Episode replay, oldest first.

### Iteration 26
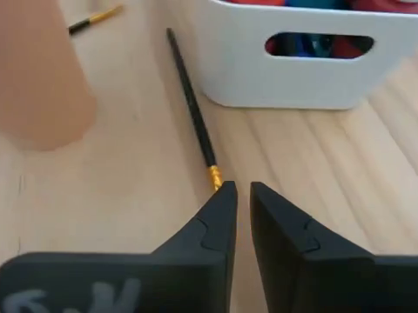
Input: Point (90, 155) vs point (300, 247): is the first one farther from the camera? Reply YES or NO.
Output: YES
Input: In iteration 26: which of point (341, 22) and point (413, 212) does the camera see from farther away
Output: Point (413, 212)

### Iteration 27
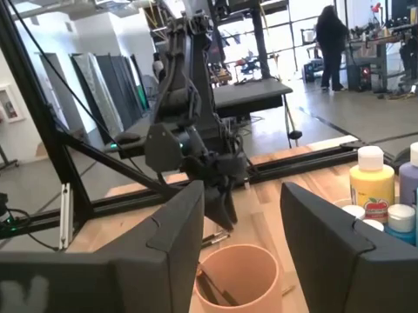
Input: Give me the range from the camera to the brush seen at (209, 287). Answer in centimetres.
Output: About 28 cm
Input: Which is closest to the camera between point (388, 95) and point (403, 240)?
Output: Point (403, 240)
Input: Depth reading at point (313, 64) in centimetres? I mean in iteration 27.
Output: About 495 cm
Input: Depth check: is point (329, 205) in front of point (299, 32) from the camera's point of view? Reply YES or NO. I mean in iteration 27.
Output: YES
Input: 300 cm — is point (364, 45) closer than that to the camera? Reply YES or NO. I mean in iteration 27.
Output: NO
